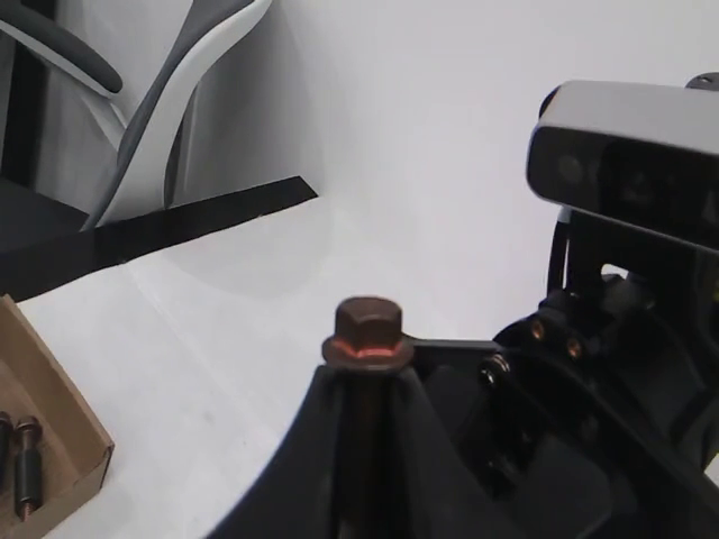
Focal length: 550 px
Answer this for the image: point (640,30) closer to the camera than point (665,409)?
A) No
B) Yes
-> A)
Answer this for the image: point (290,364) closer to the camera than point (275,439)?
A) Yes
B) No
-> B)
Answer this for the image: point (254,106) closer to the camera than point (105,411)?
A) No
B) Yes
-> A)
How far apart are point (254,106) and point (275,439) in real space, point to point?
A) 101.1 centimeters
B) 48.4 centimeters
C) 211.2 centimeters
D) 23.2 centimeters
-> B)
What is the true 3D distance from point (665,409) to point (235,440)?
A) 18.3 centimeters
B) 9.7 centimeters
C) 34.3 centimeters
-> C)
Guess how far point (235,440) is from the lens.
A) 43.6 centimeters
B) 22.8 centimeters
-> A)
